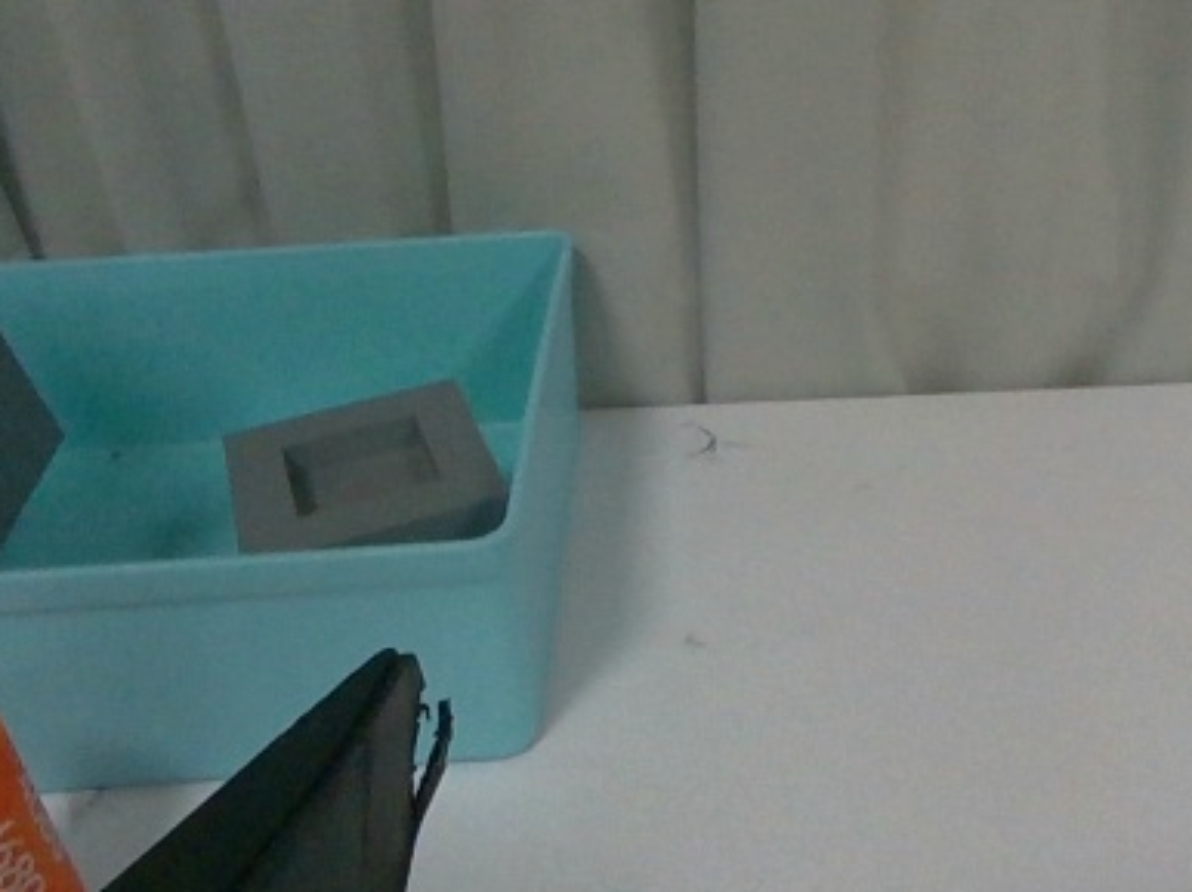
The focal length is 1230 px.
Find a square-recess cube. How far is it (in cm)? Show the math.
Position in the image: (381, 470)
Edge pixels: (235, 512), (490, 450)
Size in pixels = sqrt((490 - 235)^2 + (512 - 450)^2) = 262 px
True size: about 8.9 cm
Depth = focal length * true size / size in pixels = 1230 * 8.9 / 262 = 41.8 cm
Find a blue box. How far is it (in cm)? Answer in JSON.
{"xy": [140, 649], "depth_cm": 38.4}
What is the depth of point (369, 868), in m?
0.088
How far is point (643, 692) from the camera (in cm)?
45.9
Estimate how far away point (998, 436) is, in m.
0.598
